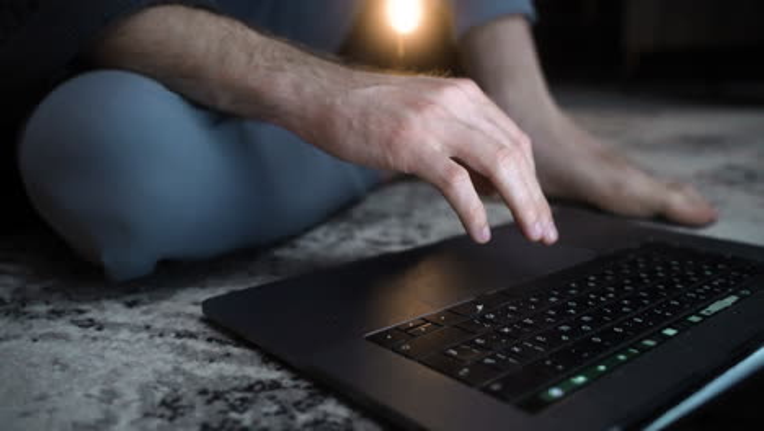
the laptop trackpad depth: 24.7 inches
